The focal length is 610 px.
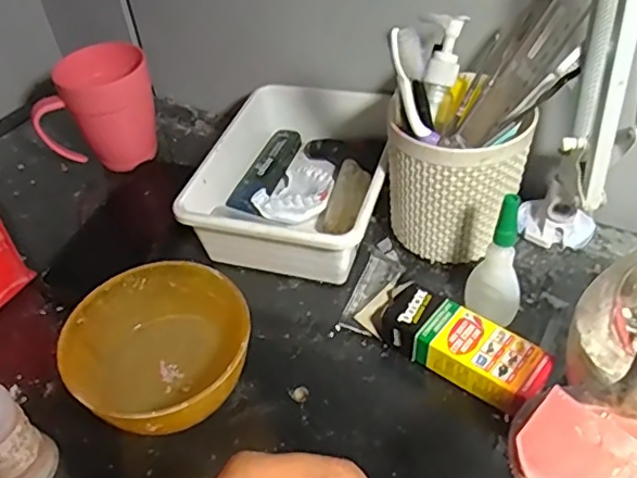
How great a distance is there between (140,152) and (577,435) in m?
0.444

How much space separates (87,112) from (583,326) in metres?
0.419

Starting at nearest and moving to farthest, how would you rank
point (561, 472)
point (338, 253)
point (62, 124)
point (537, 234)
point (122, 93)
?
point (561, 472) < point (338, 253) < point (537, 234) < point (122, 93) < point (62, 124)

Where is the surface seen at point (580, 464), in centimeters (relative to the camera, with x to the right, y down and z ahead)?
(10.2, 8.8, 24.4)

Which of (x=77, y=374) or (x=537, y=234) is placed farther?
(x=537, y=234)

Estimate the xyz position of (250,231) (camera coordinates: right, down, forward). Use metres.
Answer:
(-0.048, -0.005, 0.426)

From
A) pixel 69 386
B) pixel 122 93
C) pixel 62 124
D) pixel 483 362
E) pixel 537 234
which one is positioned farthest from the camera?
pixel 62 124

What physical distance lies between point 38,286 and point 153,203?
0.116 meters

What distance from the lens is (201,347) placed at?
16.03 inches

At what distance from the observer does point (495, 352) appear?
14.94 inches

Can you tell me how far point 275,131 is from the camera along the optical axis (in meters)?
0.570

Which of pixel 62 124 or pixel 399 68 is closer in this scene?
pixel 399 68

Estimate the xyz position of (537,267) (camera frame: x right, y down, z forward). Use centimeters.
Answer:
(16.1, 2.1, 46.0)

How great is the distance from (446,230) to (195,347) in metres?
0.192

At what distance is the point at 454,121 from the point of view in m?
0.435

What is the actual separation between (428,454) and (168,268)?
19.7 cm

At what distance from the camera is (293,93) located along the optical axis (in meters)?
0.560

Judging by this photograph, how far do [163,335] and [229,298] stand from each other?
59 mm

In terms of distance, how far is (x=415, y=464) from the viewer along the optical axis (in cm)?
36.1

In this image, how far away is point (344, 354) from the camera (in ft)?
1.376

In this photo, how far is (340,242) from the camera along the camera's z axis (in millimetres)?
415

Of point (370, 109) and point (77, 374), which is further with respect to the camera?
point (370, 109)

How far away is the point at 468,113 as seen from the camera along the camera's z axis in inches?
16.91
